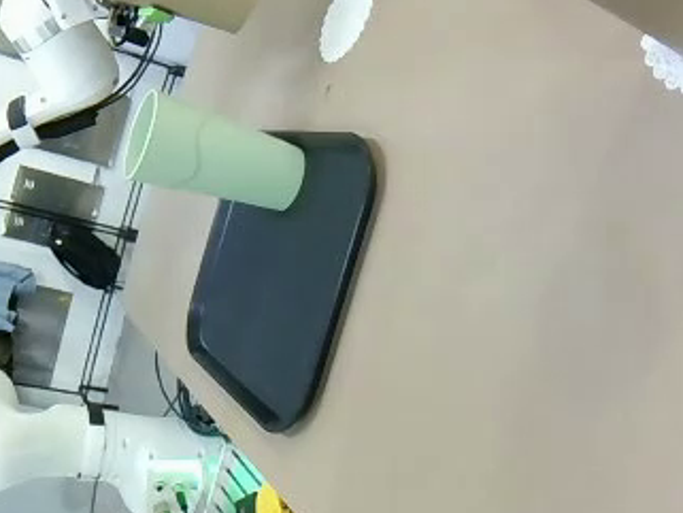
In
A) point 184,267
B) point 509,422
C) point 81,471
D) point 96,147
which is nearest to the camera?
point 509,422

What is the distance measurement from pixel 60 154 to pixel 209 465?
357.7 centimetres

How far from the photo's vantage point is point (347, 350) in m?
0.592

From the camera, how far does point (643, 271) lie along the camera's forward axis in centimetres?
36.9

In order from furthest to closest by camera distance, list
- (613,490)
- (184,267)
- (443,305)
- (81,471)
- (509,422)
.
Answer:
(81,471), (184,267), (443,305), (509,422), (613,490)

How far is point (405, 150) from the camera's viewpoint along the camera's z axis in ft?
1.946

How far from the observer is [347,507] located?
53.7 centimetres

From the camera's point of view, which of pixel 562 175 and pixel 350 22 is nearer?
pixel 562 175

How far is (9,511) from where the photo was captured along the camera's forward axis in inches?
171.90

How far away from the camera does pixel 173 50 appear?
4.325 metres

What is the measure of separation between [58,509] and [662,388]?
4868 millimetres

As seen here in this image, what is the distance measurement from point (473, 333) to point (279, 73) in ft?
1.640

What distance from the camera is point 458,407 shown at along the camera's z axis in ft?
1.524

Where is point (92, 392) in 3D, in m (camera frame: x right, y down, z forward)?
(-1.535, 0.818, 4.516)

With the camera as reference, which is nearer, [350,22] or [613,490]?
[613,490]

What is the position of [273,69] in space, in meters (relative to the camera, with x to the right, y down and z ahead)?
(-0.080, -0.223, 0.895)

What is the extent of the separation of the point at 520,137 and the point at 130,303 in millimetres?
865

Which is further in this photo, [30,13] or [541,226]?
[30,13]

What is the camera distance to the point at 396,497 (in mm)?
493

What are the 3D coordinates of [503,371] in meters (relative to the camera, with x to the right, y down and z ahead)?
(0.095, 0.066, 0.439)

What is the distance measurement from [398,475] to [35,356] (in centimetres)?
430.1

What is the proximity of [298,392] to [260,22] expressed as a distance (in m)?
0.557

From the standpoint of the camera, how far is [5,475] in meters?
1.020
